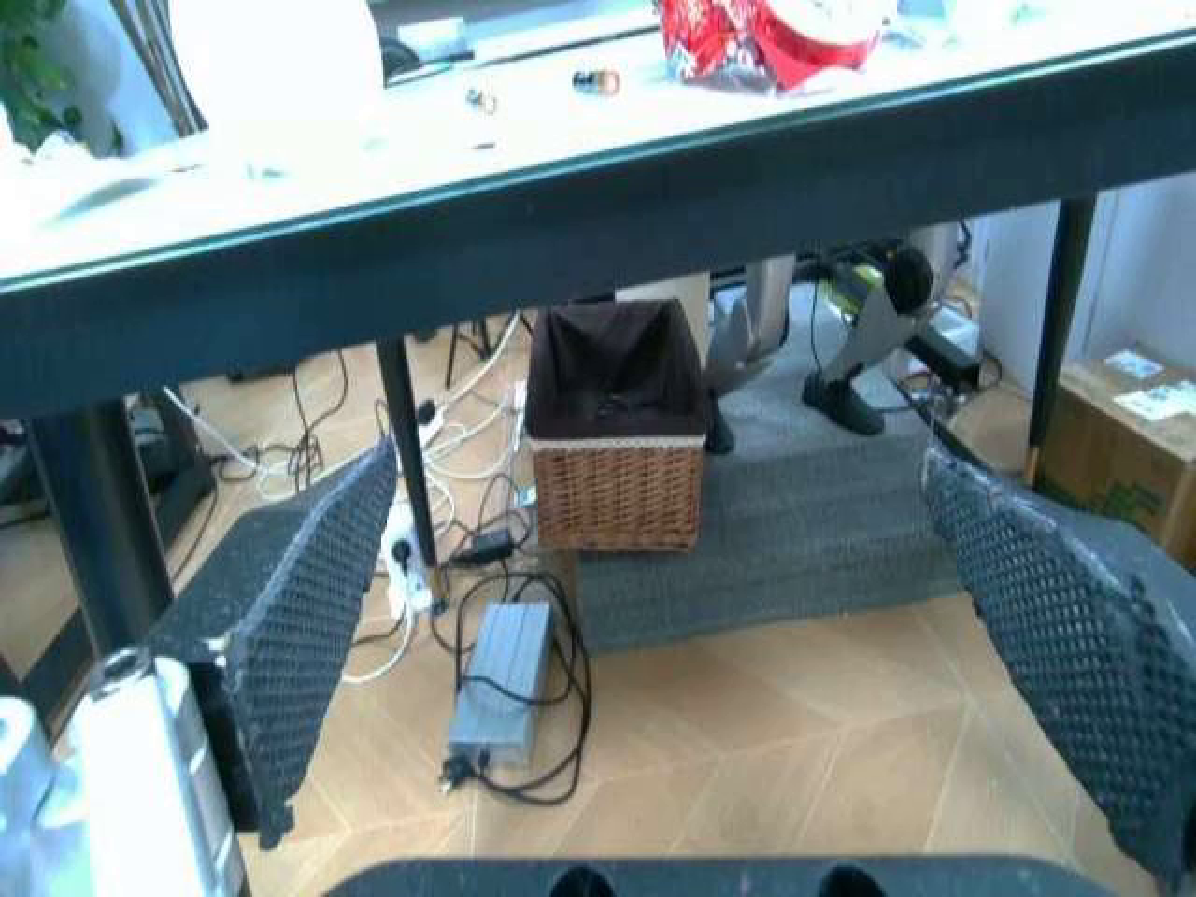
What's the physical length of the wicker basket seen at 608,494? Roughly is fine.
~28 centimeters
